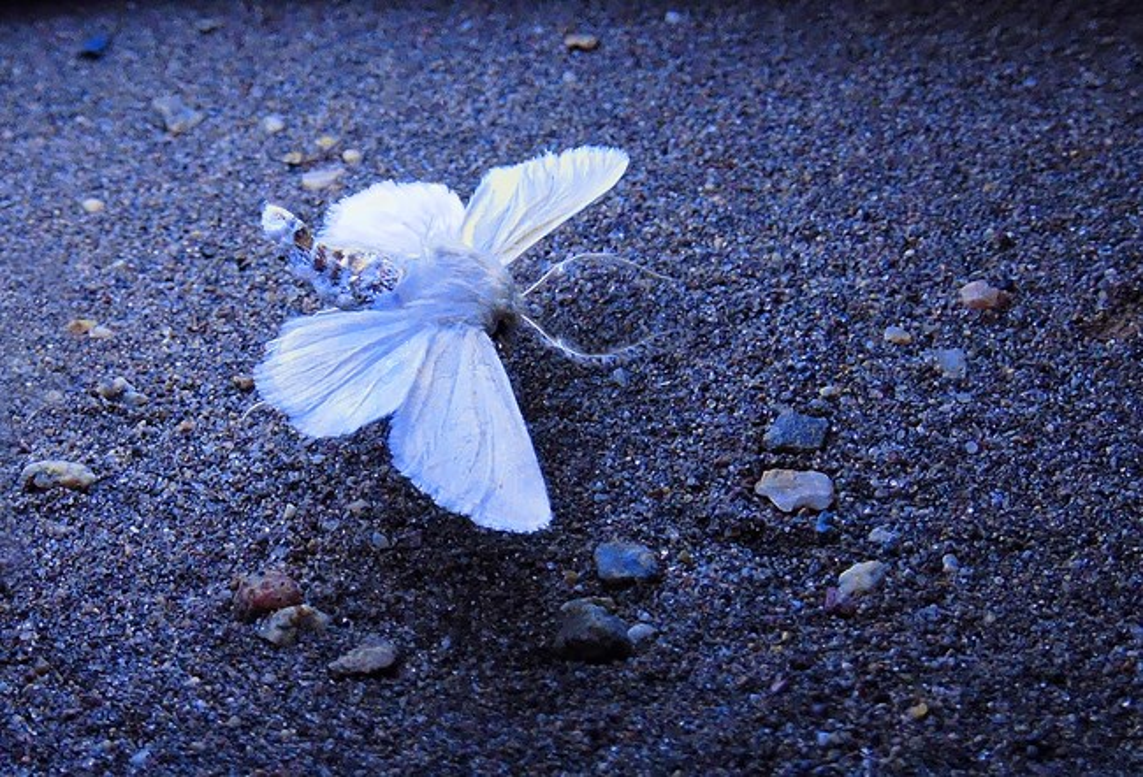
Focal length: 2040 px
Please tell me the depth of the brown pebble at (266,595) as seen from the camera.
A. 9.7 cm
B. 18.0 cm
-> B
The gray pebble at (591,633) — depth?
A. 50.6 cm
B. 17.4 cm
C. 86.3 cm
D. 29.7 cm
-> B
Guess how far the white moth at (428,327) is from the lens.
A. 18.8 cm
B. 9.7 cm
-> A
